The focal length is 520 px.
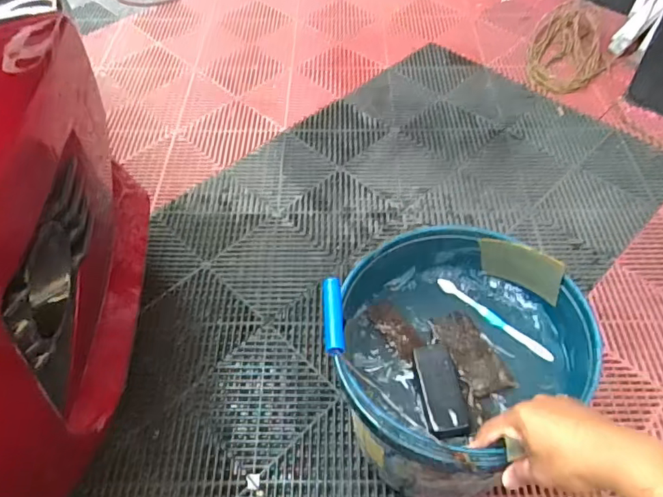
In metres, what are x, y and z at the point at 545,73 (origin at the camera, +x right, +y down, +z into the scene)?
(0.652, -0.533, 1.575)

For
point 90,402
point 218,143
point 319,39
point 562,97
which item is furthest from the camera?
point 319,39

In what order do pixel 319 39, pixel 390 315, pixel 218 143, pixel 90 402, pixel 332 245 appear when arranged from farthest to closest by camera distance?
pixel 319 39 > pixel 218 143 > pixel 332 245 > pixel 390 315 > pixel 90 402

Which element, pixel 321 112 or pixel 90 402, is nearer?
pixel 90 402

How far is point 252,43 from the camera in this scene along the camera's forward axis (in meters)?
1.664

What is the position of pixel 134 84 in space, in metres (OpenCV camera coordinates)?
(-0.574, -0.478, 1.523)

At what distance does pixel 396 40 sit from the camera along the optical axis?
1.723m

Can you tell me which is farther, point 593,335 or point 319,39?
point 319,39

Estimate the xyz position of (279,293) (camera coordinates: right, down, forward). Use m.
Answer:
(-0.104, 0.090, 1.057)

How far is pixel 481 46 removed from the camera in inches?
67.35

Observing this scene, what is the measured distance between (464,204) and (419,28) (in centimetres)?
87.6

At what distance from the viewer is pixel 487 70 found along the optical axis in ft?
5.261

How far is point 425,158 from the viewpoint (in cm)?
132.3

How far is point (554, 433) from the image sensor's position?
475 millimetres

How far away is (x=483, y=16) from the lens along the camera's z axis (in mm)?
1838

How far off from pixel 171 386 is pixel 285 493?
0.276 meters

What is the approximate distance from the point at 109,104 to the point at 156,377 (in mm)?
860

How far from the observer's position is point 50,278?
1.767 ft

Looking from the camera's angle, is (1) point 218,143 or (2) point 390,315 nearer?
(2) point 390,315

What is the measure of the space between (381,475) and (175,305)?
1.660ft

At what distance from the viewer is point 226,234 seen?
116.4cm

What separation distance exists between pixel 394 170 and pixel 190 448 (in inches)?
30.53
